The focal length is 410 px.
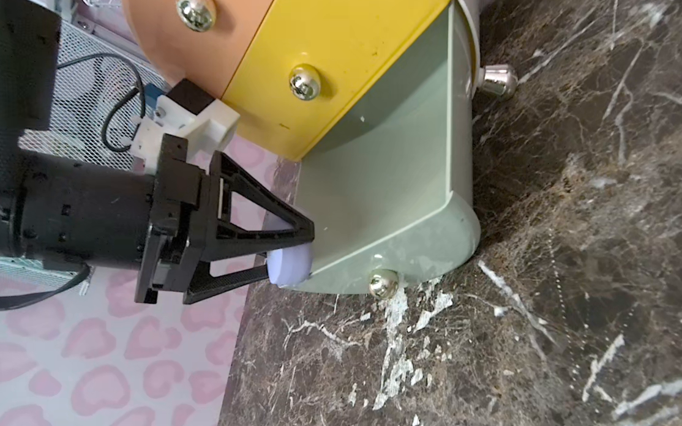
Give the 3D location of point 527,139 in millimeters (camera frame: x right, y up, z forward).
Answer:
(138, 51, 286)

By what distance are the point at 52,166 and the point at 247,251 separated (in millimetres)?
105

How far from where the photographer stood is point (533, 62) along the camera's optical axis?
12.09 inches

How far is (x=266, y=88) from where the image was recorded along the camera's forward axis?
0.32 m

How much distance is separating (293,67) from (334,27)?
0.04m

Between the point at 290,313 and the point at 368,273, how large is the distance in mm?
296

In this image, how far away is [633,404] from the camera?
0.544ft

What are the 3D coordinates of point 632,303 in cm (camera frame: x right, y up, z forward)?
(14.8, -4.3, 18.2)

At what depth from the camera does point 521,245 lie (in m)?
0.26

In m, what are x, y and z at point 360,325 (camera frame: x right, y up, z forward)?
(0.022, -0.105, 0.407)

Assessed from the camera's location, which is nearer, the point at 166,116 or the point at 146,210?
the point at 146,210

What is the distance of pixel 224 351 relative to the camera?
79.2cm

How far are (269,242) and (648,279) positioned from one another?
0.23 metres

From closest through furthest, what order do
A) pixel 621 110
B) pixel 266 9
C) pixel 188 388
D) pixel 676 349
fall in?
pixel 676 349
pixel 621 110
pixel 266 9
pixel 188 388

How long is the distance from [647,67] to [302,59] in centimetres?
21.5

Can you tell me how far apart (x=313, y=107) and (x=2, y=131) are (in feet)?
0.56

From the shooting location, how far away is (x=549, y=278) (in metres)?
0.23

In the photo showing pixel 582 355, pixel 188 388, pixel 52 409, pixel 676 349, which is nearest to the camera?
pixel 676 349

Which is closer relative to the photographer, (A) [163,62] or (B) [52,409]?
(A) [163,62]

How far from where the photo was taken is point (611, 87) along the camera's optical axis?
9.30 inches

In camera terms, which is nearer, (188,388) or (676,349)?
(676,349)

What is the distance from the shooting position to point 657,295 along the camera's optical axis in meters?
0.17

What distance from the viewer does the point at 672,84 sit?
0.660 feet
